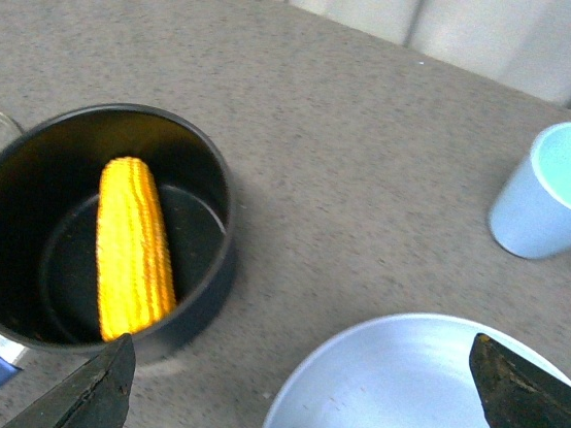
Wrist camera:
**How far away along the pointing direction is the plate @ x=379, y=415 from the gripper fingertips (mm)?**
105 millimetres in the pointing direction.

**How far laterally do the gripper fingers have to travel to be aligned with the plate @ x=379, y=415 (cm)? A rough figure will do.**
Around 7 centimetres to the right.

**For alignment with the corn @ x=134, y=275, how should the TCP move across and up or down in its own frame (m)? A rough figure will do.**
To center the corn @ x=134, y=275 on the tool axis, the gripper moves 0.09 metres to the left and 0.08 metres down.

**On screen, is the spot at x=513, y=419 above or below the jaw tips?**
The spot at x=513, y=419 appears below the jaw tips in the 2D image.

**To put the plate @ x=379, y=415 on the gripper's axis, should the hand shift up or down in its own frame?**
In the gripper's frame, pointing straight at the plate @ x=379, y=415 requires the gripper to move down.

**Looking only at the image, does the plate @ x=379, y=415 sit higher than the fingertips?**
No.

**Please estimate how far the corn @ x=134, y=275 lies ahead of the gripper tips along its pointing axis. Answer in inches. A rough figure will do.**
I'd say 6 inches.

